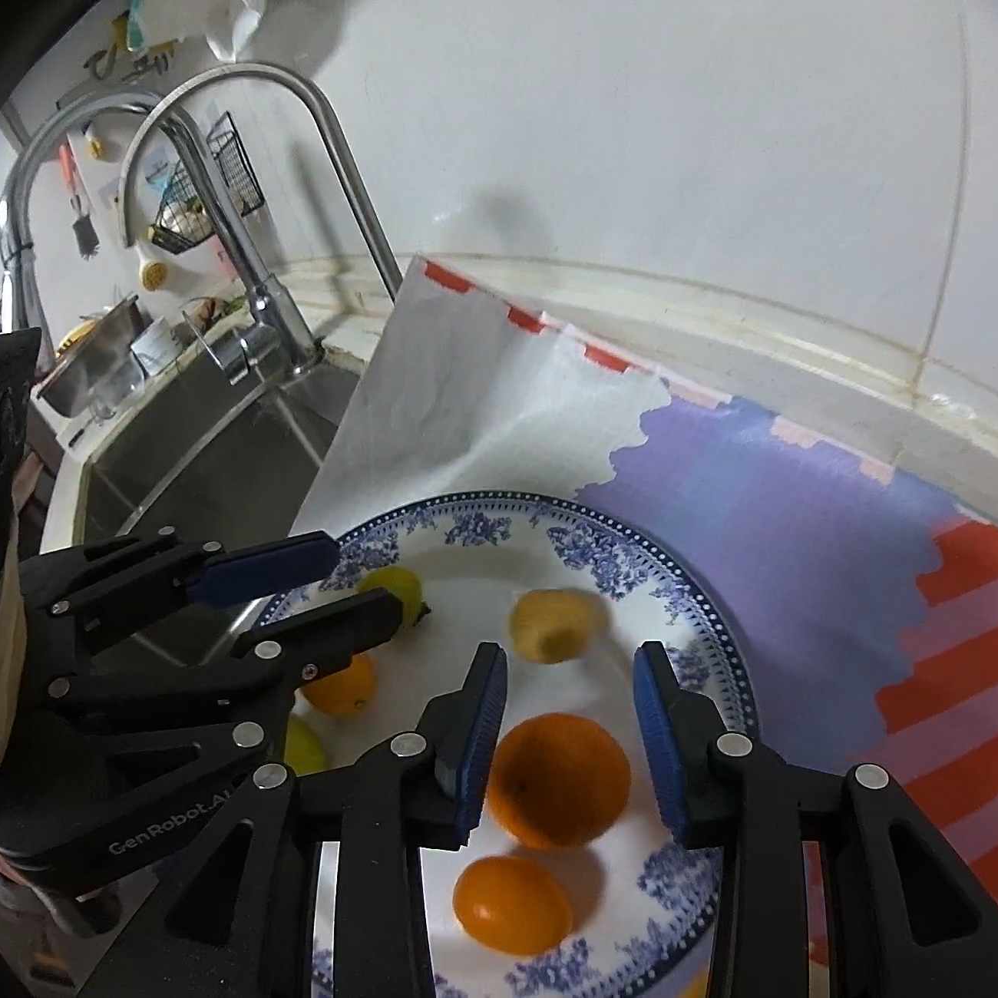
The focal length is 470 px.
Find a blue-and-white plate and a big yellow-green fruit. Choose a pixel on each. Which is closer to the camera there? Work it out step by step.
Blue-and-white plate: pixel (479, 549), depth ~ 19.7 cm
Big yellow-green fruit: pixel (394, 573), depth ~ 17.6 cm
Depths: 17.6 < 19.7
Closer: big yellow-green fruit
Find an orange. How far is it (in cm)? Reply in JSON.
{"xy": [560, 778], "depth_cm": 11.1}
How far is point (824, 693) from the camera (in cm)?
14.2
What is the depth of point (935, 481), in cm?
16.7
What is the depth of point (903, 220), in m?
0.113
